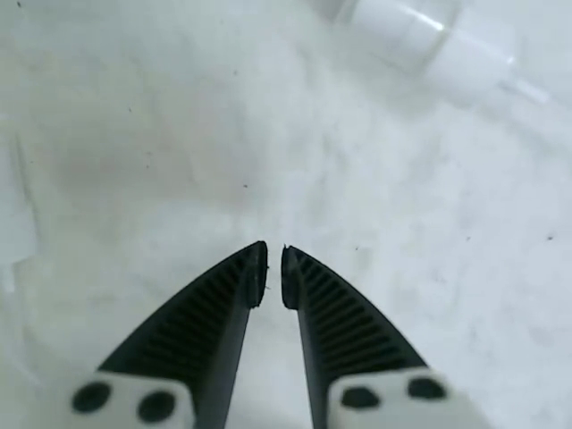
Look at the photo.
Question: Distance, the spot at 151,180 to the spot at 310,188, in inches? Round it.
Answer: 2 in

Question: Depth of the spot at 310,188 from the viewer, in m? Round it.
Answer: 0.14 m

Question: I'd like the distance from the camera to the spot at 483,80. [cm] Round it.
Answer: 12 cm

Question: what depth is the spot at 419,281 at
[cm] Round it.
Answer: 15 cm

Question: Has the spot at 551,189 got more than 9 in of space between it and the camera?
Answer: no

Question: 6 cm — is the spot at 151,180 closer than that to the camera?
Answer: no

